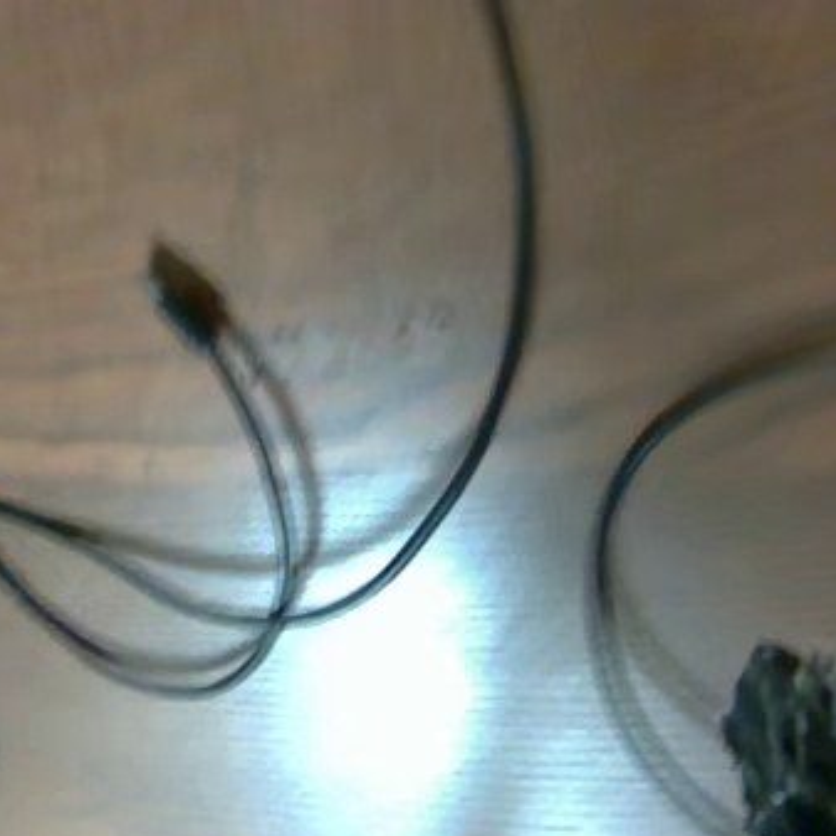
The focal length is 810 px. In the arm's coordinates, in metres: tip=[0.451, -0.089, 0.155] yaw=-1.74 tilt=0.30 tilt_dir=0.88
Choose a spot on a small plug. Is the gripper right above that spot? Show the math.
Small plug: pixel (189, 298)
Spot straight below the gripper: (478, 411)
Error right in the picture ~ -0.097 m
Error up in the picture ~ 0.031 m
Picture right, in the arm's axes = (cos(yaw), sin(yaw)) = (cos(-1.74), sin(-1.74)) = (-0.168, -0.986)
Picture up, in the arm's axes = (-sin(yaw), cos(yaw)) = (0.986, -0.168)
Move = error right * picture right + error up * picture up = -0.097 * (-0.168, -0.986) + 0.031 * (0.986, -0.168) = (0.047, 0.090) m
Goal = tip + move = (0.451, -0.089) + (0.047, 0.090) = (0.498, 0.001) m
Distance to move = sqrt(0.047**2 + 0.090**2) = 0.102 m
Lined up (within 0.02 m)? 0.102 >= 0.02, so no
